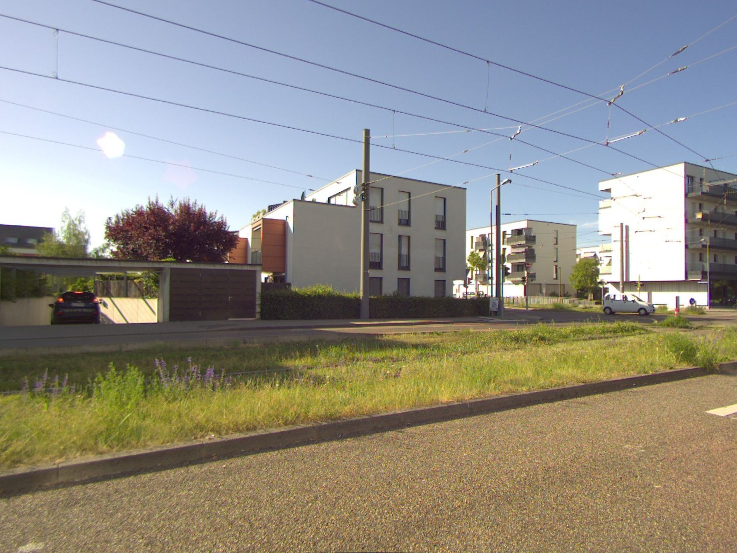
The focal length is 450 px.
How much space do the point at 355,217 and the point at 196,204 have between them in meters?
10.3

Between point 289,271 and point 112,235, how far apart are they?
13.2 meters

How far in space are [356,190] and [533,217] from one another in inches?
2156

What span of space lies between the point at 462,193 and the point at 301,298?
16.8 meters

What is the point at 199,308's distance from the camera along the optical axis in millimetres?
20827

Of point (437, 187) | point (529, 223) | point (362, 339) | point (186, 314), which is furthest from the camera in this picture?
point (529, 223)

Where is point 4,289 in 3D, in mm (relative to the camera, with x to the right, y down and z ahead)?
(-16203, 569, 20383)

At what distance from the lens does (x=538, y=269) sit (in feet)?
250

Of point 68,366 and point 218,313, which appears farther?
point 218,313

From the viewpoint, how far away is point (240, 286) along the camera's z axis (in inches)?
854

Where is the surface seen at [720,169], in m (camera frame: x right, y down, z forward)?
(44.49, -13.00, 56.90)

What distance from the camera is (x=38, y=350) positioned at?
399 inches

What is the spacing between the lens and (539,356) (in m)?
8.71

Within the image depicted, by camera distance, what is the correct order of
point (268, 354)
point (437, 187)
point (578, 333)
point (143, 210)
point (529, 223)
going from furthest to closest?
point (529, 223)
point (437, 187)
point (143, 210)
point (578, 333)
point (268, 354)

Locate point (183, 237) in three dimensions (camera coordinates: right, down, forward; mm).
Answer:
(-10792, -2171, 26506)

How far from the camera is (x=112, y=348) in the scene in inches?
419

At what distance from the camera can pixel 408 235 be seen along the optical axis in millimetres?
31286

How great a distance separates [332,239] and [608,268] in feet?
154

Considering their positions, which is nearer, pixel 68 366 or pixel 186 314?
pixel 68 366

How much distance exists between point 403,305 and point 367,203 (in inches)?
292

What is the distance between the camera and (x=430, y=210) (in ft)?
106

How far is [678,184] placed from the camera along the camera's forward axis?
52.8 metres

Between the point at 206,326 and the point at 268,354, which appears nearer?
the point at 268,354
